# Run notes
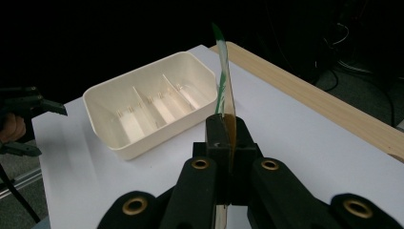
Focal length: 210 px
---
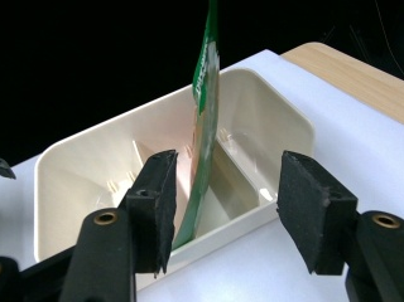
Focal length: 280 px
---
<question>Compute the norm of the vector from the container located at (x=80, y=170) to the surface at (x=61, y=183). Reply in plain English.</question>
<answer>In the real scene, the container located at (x=80, y=170) and the surface at (x=61, y=183) are separated by 28 millimetres, point to point.</answer>
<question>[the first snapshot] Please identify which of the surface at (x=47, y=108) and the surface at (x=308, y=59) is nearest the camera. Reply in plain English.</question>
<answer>The surface at (x=47, y=108) and the surface at (x=308, y=59) differ in depth, and the closer of them is the surface at (x=47, y=108).</answer>
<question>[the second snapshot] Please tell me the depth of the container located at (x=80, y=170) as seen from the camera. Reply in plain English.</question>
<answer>From the lens, the container located at (x=80, y=170) is about 299 millimetres away.</answer>
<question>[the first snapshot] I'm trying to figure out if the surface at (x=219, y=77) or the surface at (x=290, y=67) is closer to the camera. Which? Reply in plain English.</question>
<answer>Comparing the surface at (x=219, y=77) and the surface at (x=290, y=67), the smaller distance from the camera belongs to the surface at (x=219, y=77).</answer>
